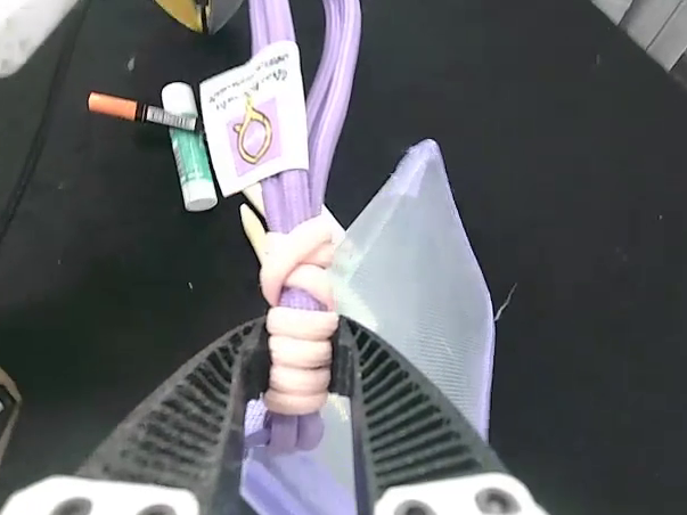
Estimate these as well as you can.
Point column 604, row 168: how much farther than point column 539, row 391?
6 cm.
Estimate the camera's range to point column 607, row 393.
34 cm.
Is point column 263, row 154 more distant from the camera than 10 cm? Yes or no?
Yes.
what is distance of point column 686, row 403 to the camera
35 cm.
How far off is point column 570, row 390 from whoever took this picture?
34 cm.
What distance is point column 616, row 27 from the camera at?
43 cm.
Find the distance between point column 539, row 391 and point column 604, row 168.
18 cm.
